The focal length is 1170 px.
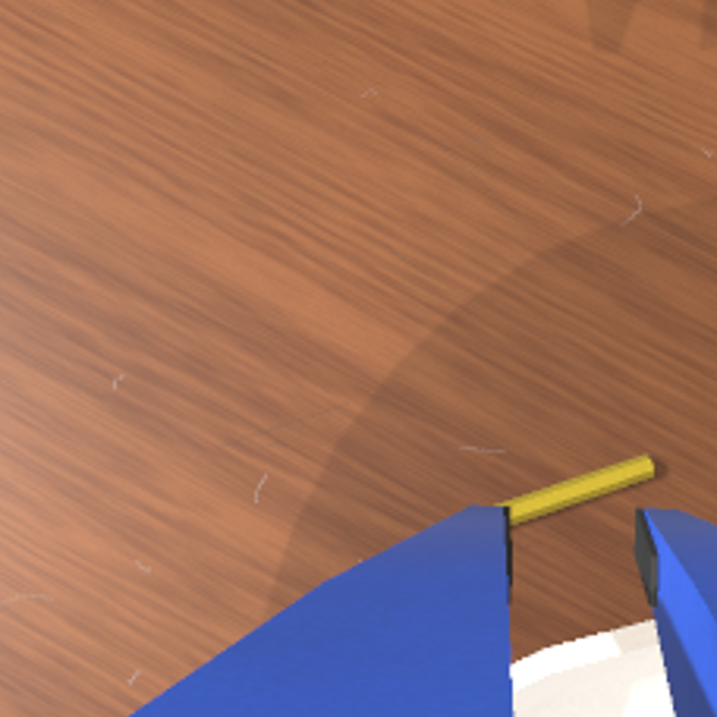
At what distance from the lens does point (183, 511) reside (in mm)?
207

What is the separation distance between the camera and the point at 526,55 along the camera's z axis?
0.725 ft

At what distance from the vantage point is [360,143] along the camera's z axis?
21.9cm

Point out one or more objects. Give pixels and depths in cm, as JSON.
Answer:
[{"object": "hex key", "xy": [580, 489], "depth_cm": 20.1}]

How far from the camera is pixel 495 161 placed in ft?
0.712

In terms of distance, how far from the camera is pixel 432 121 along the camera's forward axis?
21.9cm
